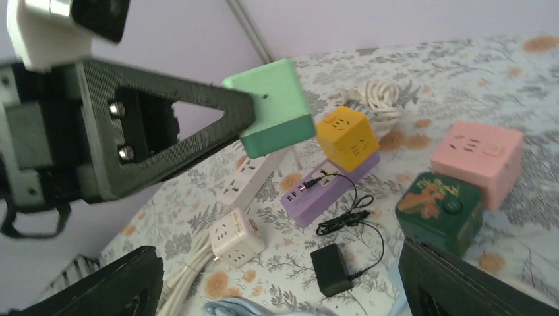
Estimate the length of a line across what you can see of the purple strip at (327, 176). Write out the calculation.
Real span: about 5.8 cm
Edge pixels: (317, 165), (343, 194)
Apparent span = sqrt((343 - 317)^2 + (194 - 165)^2) = 39 px
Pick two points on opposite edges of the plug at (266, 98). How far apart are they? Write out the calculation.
Real span: about 4.4 cm
Edge pixels: (256, 68), (283, 147)
Apparent span = sqrt((283 - 256)^2 + (147 - 68)^2) = 83 px
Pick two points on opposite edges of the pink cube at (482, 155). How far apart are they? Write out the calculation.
Real span: about 6.5 cm
Edge pixels: (465, 181), (503, 127)
Apparent span = sqrt((503 - 465)^2 + (181 - 127)^2) = 66 px
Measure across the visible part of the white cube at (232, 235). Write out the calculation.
Real span: about 7.2 cm
Edge pixels: (221, 218), (249, 260)
Apparent span = sqrt((249 - 221)^2 + (260 - 218)^2) = 50 px
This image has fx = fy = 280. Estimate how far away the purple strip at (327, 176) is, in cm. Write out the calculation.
Depth = focal length * real span / apparent span = 280 * 5.8 / 39 = 41.6 cm
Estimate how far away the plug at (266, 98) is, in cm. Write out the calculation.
Depth = focal length * real span / apparent span = 280 * 4.4 / 83 = 14.8 cm
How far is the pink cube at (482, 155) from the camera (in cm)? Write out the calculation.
Depth = focal length * real span / apparent span = 280 * 6.5 / 66 = 27.6 cm
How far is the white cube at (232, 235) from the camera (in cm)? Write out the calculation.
Depth = focal length * real span / apparent span = 280 * 7.2 / 50 = 40.3 cm
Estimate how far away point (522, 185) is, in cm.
30.7
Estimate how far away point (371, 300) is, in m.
0.305
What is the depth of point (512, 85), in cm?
39.8
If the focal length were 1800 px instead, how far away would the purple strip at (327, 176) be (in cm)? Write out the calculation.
Depth = focal length * real span / apparent span = 1800 * 5.8 / 39 = 267.7 cm
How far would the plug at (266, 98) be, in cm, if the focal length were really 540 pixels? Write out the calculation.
Depth = focal length * real span / apparent span = 540 * 4.4 / 83 = 28.6 cm
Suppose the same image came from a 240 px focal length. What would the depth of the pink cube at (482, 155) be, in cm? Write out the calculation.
Depth = focal length * real span / apparent span = 240 * 6.5 / 66 = 23.6 cm
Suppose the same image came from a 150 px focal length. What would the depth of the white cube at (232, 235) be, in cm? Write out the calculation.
Depth = focal length * real span / apparent span = 150 * 7.2 / 50 = 21.6 cm
